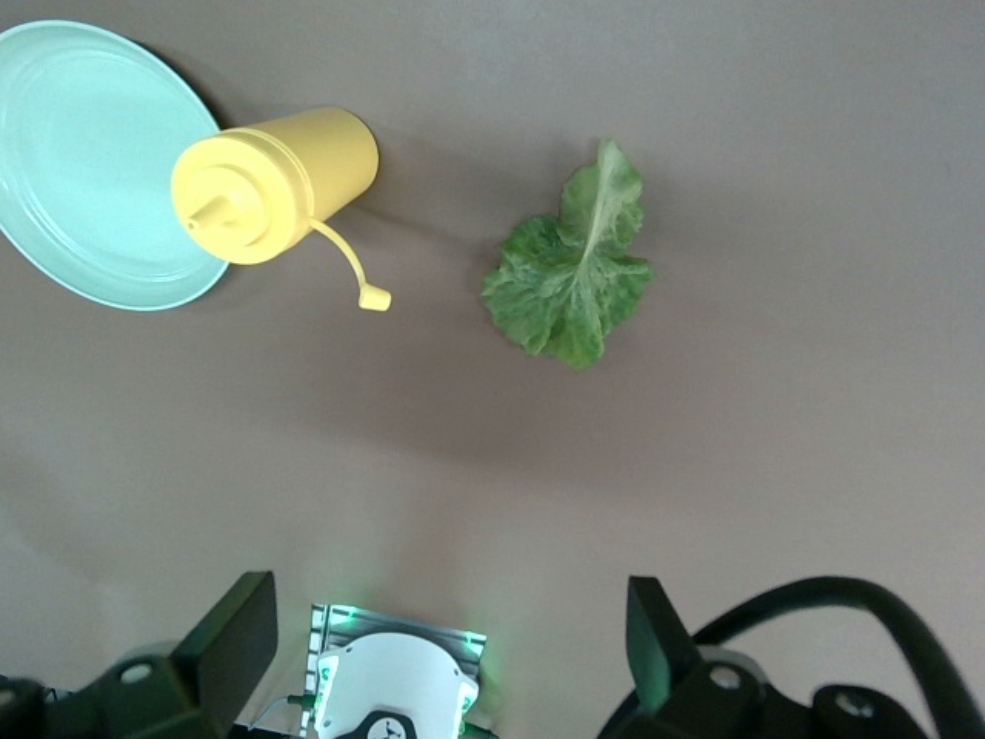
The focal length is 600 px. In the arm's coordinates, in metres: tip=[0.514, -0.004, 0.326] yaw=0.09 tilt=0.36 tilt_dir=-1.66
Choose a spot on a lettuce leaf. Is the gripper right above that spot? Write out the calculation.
Lettuce leaf: pixel (565, 284)
Spot straight below the gripper: (504, 262)
Offset right in the image ≈ 0.046 m
Offset up in the image ≈ -0.015 m
Image right, in the arm's axes = (cos(yaw), sin(yaw)) = (cos(0.09), sin(0.09)) = (0.996, 0.090)
Image up, in the arm's axes = (-sin(yaw), cos(yaw)) = (-0.090, 0.996)
Move = offset right × image right + offset up × image up = 0.046 × (0.996, 0.090) + (-0.015) × (-0.090, 0.996) = (0.047, -0.011) m
New position = tip + move = (0.514, -0.004) + (0.047, -0.011) = (0.561, -0.015) m
Length of the move = √(0.047² + (-0.011)²) = 0.048 m
Lined up (within 0.02 m)? 0.048 ≥ 0.02, so no
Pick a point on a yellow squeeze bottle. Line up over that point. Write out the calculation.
Yellow squeeze bottle: pixel (265, 183)
Spot straight below the gripper: (504, 262)
Offset right in the image ≈ -0.106 m
Offset up in the image ≈ 0.082 m
Image right, in the arm's axes = (cos(yaw), sin(yaw)) = (cos(0.09), sin(0.09)) = (0.996, 0.090)
Image up, in the arm's axes = (-sin(yaw), cos(yaw)) = (-0.090, 0.996)
Move = offset right × image right + offset up × image up = -0.106 × (0.996, 0.090) + 0.082 × (-0.090, 0.996) = (-0.113, 0.072) m
New position = tip + move = (0.514, -0.004) + (-0.113, 0.072) = (0.401, 0.068) m
Length of the move = √((-0.113)² + 0.072²) = 0.134 m
Lined up before moving (within 0.02 m)? 0.134 ≥ 0.02, so no
